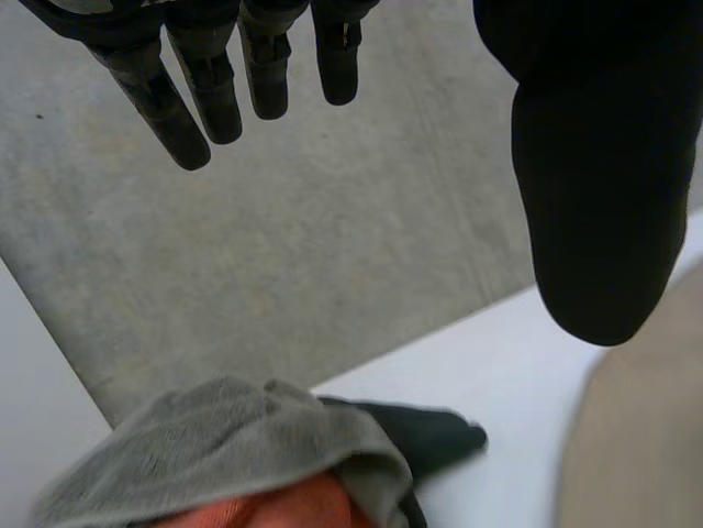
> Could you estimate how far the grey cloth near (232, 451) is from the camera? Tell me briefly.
From where the picture was taken, the grey cloth near (232, 451) is about 26.8 cm away.
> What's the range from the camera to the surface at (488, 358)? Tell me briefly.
Relative to the camera, the surface at (488, 358) sits at a depth of 52.2 cm.
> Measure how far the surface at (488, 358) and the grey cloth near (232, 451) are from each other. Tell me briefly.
Straight-line distance, the surface at (488, 358) to the grey cloth near (232, 451): 34.9 cm.
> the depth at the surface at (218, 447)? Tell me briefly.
The surface at (218, 447) appears at a camera distance of 27.4 cm.
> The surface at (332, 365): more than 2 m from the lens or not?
No
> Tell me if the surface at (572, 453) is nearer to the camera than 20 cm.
No
